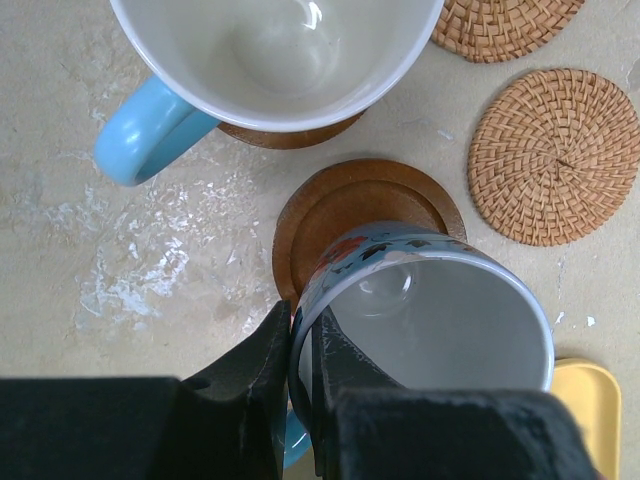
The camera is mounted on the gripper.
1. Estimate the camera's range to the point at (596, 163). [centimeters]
21.8
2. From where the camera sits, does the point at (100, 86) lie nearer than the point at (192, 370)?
Yep
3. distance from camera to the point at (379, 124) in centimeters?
20.8
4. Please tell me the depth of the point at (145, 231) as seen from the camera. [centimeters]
21.4
